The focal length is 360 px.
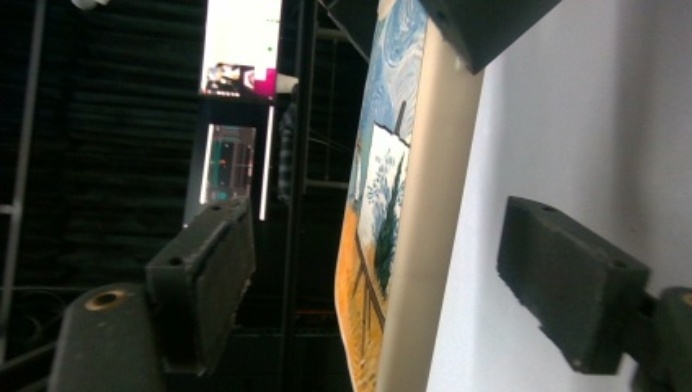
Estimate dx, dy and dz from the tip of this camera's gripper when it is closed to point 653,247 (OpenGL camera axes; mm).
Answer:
(93, -10, -4)

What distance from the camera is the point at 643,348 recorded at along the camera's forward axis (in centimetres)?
6.1

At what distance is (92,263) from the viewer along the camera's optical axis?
1.655 metres

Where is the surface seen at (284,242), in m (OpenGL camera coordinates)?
(-0.250, -0.188, -1.445)

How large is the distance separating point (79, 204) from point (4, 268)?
40.1 centimetres

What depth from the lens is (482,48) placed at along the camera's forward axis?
0.061m

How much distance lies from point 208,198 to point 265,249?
1.077ft

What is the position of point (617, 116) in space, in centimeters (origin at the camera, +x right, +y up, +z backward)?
(10.3, 3.0, -13.3)

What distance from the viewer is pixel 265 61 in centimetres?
158.6

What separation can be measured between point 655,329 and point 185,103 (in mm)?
1992

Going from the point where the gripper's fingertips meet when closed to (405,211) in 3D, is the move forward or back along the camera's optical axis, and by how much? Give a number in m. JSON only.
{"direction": "back", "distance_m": 0.038}

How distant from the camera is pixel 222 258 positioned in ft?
0.260

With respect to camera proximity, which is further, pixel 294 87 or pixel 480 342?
pixel 294 87

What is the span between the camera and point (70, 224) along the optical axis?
165.9cm

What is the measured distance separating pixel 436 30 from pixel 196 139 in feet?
5.343

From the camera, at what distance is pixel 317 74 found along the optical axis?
175.3 cm

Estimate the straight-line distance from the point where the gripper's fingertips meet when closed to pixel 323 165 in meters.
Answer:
1.615

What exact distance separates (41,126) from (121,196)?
0.502 meters

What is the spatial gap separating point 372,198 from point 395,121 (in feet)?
0.081

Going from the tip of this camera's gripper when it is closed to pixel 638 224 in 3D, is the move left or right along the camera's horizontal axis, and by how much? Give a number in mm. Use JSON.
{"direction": "right", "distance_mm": 92}

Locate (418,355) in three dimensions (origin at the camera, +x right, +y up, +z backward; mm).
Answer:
(17, -37, -83)

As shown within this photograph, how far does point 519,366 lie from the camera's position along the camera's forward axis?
0.577ft

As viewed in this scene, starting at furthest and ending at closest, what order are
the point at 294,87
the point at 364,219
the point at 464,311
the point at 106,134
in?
the point at 106,134, the point at 294,87, the point at 464,311, the point at 364,219

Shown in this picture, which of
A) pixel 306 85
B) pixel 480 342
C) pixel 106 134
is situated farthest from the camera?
pixel 106 134

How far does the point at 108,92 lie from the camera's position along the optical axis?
1738 millimetres

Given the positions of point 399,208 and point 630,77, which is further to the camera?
point 630,77
